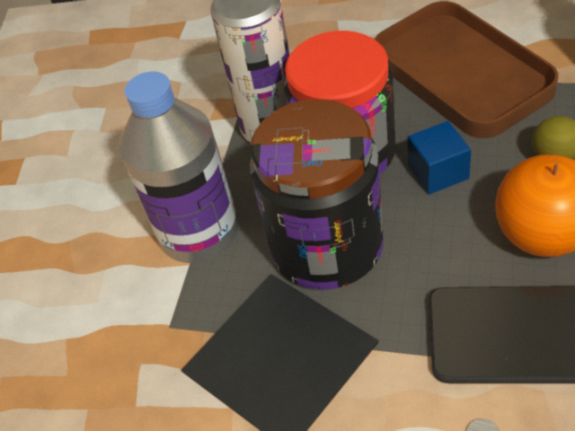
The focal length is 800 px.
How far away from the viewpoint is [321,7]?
793mm

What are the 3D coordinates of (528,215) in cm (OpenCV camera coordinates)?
(16.2, 0.0, 53.5)

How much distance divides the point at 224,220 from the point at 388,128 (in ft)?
0.473

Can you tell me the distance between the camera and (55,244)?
0.646 metres

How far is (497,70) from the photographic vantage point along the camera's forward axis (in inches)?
27.53

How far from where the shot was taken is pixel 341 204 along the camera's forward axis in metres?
0.507

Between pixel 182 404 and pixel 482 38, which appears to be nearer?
pixel 182 404

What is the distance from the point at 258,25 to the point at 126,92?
120 mm

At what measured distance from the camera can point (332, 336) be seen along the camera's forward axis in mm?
555

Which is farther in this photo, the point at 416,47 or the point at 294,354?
the point at 416,47

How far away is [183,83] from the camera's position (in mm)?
749

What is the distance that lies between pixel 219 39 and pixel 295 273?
186 millimetres

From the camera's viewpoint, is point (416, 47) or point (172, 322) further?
point (416, 47)

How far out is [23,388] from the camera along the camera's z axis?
0.566m

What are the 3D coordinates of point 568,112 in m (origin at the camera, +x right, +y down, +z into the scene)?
(0.232, -0.085, 0.661)

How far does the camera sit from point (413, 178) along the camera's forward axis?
2.097 ft

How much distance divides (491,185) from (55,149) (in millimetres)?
381
